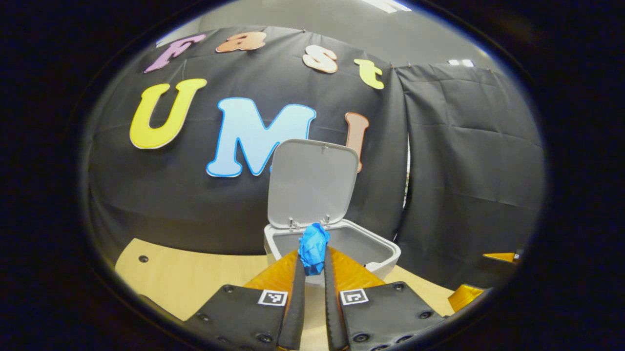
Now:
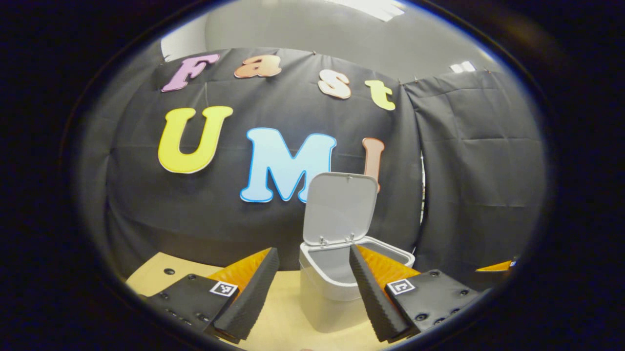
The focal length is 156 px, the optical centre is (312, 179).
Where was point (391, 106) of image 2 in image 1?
[380, 85]
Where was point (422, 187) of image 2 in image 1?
[406, 171]
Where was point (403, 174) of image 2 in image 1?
[387, 155]
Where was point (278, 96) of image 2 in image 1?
[257, 68]
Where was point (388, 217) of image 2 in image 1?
[369, 200]
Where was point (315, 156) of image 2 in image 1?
[291, 127]
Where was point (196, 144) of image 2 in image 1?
[165, 117]
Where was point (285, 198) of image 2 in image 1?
[255, 172]
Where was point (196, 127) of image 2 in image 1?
[168, 101]
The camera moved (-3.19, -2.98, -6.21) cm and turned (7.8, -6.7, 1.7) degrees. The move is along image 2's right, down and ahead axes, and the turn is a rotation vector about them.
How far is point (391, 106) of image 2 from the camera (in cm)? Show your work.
In image 1: (380, 85)
Lens distortion: too large to triangulate
Estimated depth ~ 92.4 cm
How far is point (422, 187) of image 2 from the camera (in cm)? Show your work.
In image 1: (406, 171)
Lens distortion: too large to triangulate
Estimated depth ~ 90.6 cm
